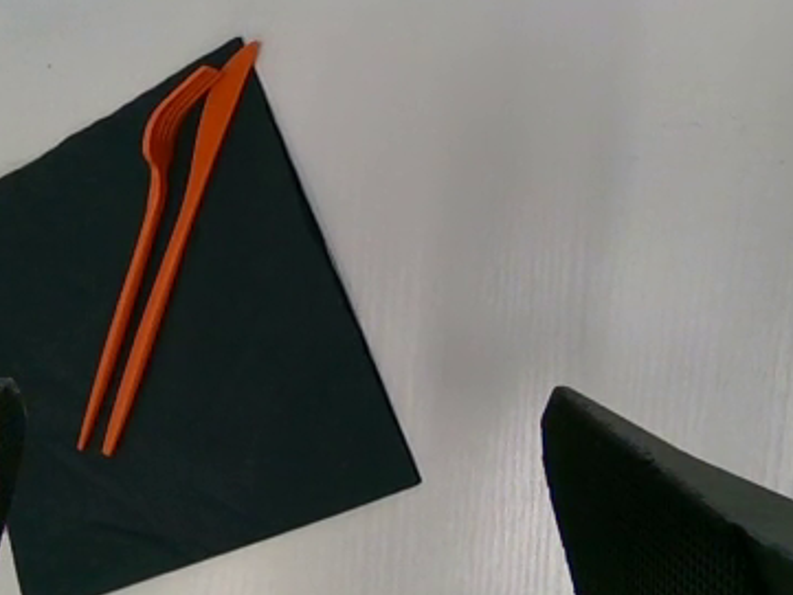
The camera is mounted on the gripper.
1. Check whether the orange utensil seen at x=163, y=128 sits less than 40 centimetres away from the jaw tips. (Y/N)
Y
